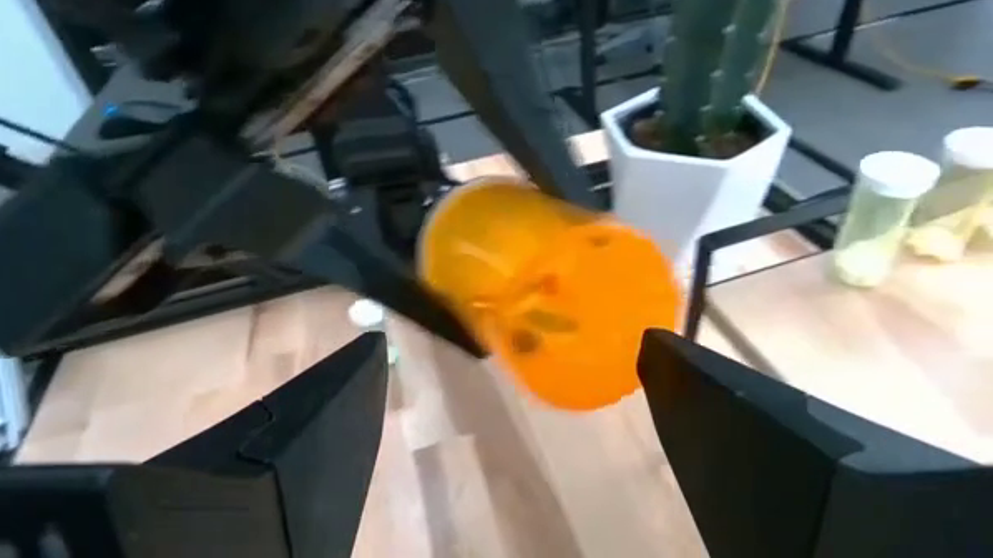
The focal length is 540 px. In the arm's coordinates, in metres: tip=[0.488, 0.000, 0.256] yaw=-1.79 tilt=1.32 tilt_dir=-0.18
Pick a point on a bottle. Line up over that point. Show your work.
Bottle: at (553, 294)
Going straight down, the gripper lands: below the picture
Error right in the picture ≈ 0.008 m
Error up in the picture ≈ 0.019 m
Picture right, in the arm's axes = (cos(yaw), sin(yaw)) = (cos(-1.79), sin(-1.79)) = (-0.217, -0.976)
Picture up, in the arm's axes = (-sin(yaw), cos(yaw)) = (0.976, -0.217)
Move = error right * picture right + error up * picture up = 0.008 * (-0.217, -0.976) + 0.019 * (0.976, -0.217) = (0.017, -0.012) m
Goal = tip + move = (0.488, 0.000) + (0.017, -0.012) = (0.505, -0.012) m
Length of the move = sqrt(0.017^2 + (-0.012)^2) = 0.021 m
Already lined up (within 0.02 m)? 0.021 >= 0.02, so no
